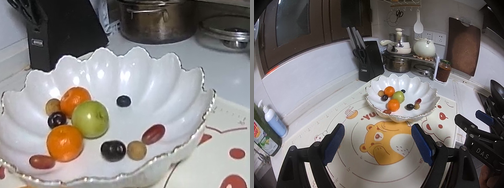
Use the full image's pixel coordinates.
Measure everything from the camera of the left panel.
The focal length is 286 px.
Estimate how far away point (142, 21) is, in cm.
62.0
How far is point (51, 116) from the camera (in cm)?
38.2
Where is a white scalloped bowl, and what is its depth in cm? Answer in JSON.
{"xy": [155, 83], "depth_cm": 43.8}
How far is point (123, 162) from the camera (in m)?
0.335
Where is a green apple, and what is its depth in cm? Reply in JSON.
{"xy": [90, 118], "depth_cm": 35.1}
